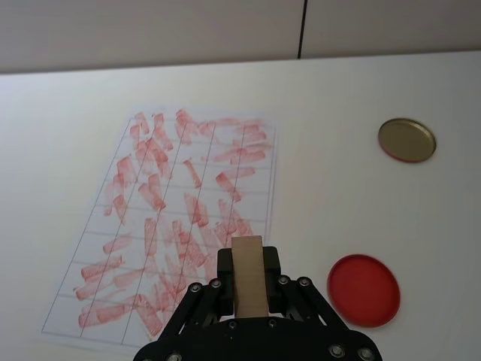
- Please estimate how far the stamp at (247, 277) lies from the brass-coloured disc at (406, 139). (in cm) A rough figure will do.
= 30
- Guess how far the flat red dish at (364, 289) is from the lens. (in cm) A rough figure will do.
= 28
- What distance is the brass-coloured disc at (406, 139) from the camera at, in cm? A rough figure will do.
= 36
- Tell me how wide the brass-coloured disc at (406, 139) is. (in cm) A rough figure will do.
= 7
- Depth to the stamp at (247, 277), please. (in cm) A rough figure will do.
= 15
